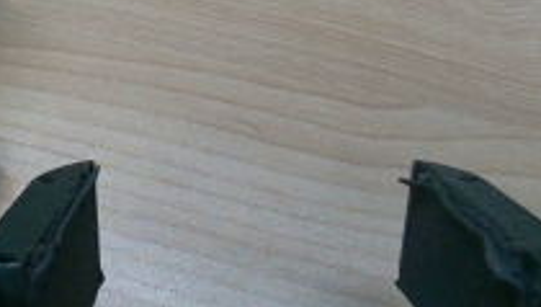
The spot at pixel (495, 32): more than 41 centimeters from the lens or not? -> No
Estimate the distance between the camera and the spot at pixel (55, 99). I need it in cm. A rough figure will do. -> 16 centimeters
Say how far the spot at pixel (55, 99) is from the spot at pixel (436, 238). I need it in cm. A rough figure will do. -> 12 centimeters
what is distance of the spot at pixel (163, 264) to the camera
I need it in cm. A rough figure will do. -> 13 centimeters
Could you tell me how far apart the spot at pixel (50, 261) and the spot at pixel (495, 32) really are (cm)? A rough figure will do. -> 14 centimeters
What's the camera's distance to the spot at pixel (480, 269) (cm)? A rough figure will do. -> 8 centimeters
